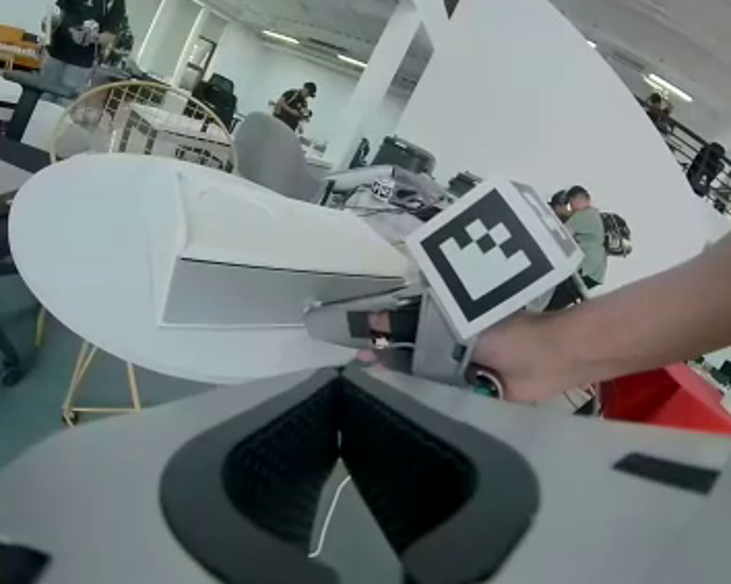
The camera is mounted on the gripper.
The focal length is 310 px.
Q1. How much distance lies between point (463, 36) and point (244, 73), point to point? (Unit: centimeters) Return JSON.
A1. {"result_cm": 474}

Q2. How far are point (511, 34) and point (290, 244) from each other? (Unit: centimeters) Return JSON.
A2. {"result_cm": 424}

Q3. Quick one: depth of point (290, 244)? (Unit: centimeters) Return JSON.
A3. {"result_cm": 27}

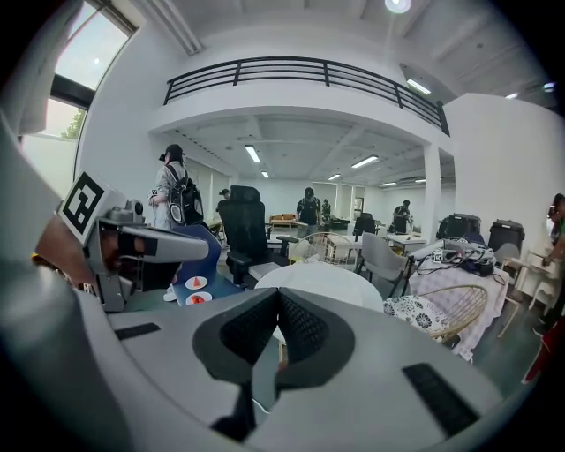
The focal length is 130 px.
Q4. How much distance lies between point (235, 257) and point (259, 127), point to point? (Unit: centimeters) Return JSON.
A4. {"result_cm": 257}

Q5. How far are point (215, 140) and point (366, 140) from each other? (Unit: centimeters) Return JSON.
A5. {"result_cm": 378}

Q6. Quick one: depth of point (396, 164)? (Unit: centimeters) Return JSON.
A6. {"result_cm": 339}

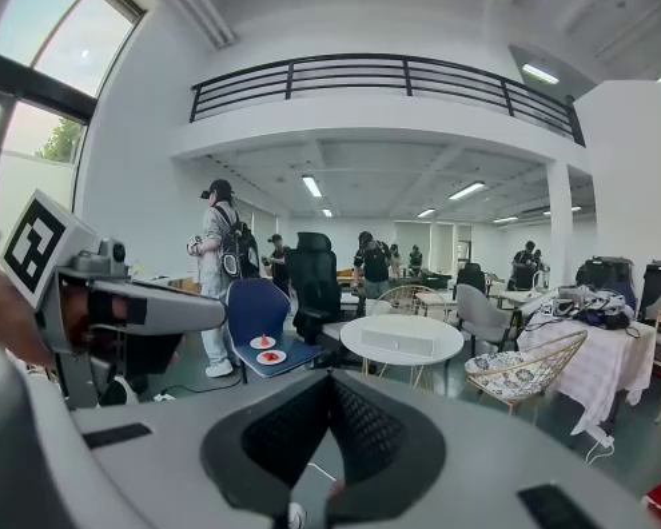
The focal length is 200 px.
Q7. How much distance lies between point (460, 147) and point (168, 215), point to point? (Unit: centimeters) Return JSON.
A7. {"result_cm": 407}

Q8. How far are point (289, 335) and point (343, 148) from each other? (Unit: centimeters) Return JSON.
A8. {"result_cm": 284}

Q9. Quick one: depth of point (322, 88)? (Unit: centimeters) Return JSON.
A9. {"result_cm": 210}

